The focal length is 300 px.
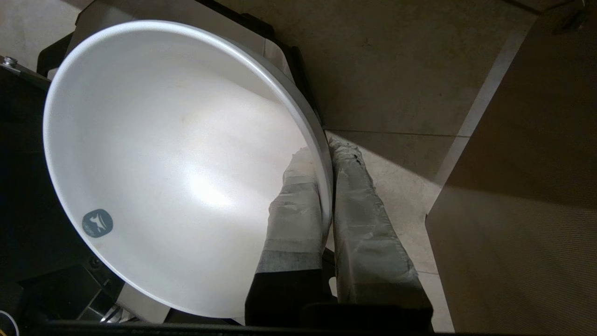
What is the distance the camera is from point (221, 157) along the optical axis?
0.16 metres

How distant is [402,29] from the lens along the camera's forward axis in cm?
58.0

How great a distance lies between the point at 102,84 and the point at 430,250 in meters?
0.72

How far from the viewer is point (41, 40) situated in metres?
0.77

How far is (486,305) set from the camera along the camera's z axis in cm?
32.0

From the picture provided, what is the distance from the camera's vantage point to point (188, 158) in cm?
16.1

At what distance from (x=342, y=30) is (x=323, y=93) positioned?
5.08 inches

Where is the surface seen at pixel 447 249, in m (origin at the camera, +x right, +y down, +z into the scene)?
(0.230, 0.128, 0.472)

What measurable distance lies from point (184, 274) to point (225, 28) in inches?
14.30

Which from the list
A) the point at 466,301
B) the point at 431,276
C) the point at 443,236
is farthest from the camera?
the point at 431,276

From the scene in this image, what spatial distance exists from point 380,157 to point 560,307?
1.458 ft

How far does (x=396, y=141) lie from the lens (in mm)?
639

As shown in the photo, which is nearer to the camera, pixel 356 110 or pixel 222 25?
pixel 222 25

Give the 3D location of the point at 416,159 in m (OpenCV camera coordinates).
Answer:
(0.245, -0.018, 0.639)

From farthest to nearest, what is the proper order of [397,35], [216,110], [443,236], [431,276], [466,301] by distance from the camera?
[431,276] > [397,35] > [443,236] > [466,301] > [216,110]

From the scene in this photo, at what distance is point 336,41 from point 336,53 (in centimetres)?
2.3

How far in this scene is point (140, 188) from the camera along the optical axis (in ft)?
0.50

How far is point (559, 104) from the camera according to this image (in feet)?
1.10

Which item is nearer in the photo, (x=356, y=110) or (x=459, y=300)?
(x=459, y=300)

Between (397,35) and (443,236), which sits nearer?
(443,236)

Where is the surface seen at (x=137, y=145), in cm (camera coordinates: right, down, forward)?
(-8.1, -1.1, 14.8)

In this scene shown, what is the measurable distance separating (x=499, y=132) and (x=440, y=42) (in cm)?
22.3

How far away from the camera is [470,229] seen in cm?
42.1
